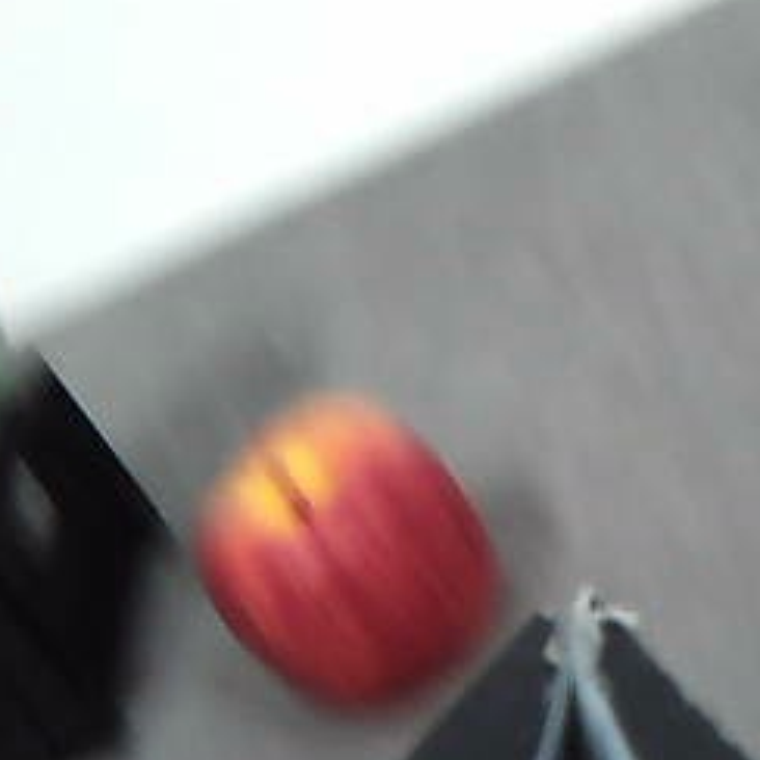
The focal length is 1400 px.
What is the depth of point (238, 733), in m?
0.403
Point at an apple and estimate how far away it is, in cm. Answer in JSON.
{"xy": [347, 555], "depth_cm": 35.1}
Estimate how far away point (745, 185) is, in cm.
55.1
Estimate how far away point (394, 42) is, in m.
0.735
